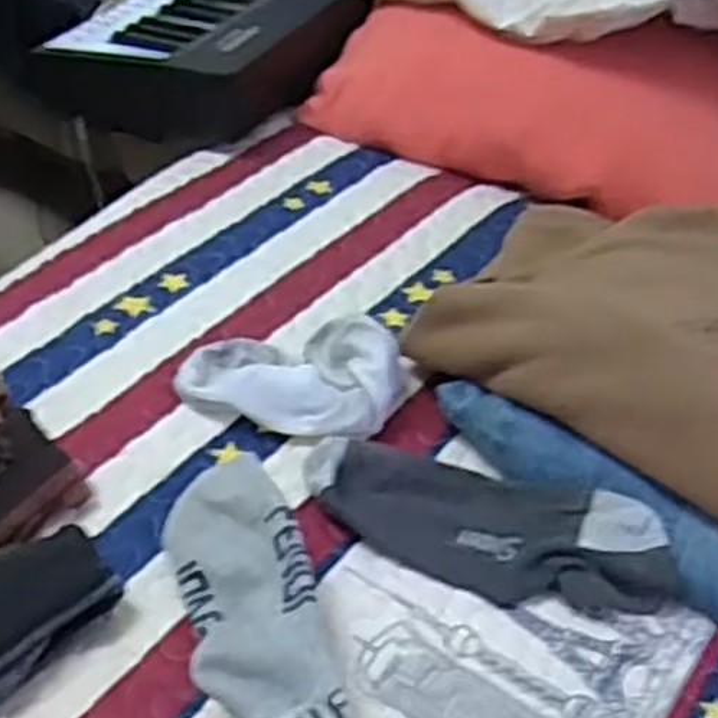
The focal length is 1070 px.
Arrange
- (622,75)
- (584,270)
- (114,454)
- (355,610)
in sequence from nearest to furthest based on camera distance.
(355,610) → (114,454) → (584,270) → (622,75)

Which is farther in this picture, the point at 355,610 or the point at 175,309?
the point at 175,309

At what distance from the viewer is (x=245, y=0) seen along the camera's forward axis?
1.061m

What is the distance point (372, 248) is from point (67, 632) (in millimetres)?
422

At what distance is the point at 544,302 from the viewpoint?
638 millimetres

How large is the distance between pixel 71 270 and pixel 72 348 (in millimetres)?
89

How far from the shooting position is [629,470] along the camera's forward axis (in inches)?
24.21

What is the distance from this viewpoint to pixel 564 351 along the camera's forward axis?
24.86 inches

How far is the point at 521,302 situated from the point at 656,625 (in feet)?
0.650

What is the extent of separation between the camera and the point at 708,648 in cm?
58.5

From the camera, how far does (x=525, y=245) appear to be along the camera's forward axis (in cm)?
82.5

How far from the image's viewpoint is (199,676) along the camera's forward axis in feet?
1.581

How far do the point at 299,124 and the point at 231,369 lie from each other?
400 mm

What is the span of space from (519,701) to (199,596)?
0.173m

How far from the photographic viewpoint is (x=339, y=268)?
2.705 feet

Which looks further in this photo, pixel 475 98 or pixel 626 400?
pixel 475 98

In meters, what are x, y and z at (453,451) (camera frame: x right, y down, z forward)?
(0.059, 0.058, 0.674)

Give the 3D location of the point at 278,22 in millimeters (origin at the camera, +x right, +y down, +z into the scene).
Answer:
(-75, -315, 1007)

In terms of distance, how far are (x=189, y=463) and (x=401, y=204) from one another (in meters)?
0.358

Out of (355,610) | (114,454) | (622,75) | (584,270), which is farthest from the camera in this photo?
(622,75)

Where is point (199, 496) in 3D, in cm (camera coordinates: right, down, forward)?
(-8.8, 7.6, 58.6)

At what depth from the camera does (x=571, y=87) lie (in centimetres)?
92.0

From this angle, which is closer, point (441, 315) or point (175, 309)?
point (441, 315)
